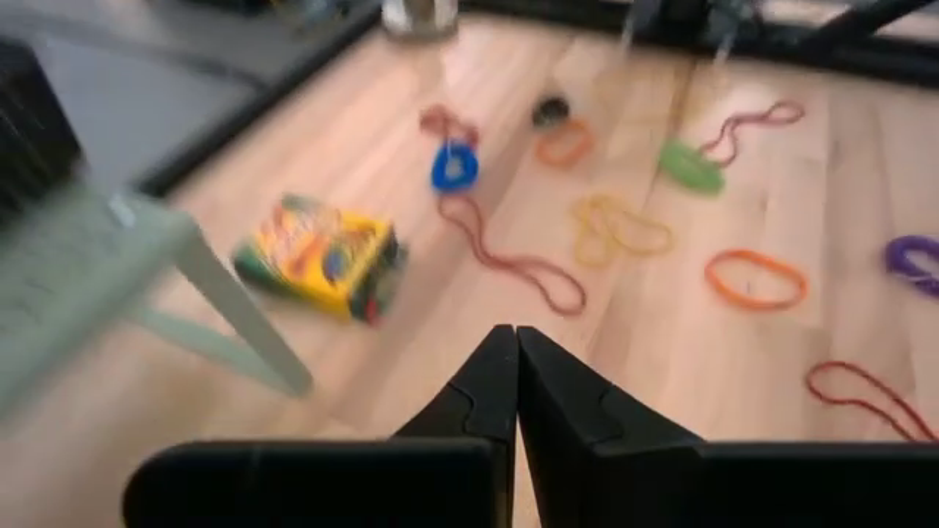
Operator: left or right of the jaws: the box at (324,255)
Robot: Looks like left.
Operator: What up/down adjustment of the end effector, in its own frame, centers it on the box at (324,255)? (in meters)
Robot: For the arm to point straight at the box at (324,255), its up/down shift in the gripper's own frame is 0.051 m down.
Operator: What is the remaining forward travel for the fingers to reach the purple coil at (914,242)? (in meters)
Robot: 0.242 m from the fingertips.
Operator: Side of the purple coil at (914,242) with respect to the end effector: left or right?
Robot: Right!
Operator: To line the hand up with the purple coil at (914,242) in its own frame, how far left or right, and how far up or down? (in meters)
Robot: The gripper should go 0.319 m to the right and 0.047 m down.
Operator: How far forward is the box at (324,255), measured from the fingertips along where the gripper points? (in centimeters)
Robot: About 22.1 cm along the axis.
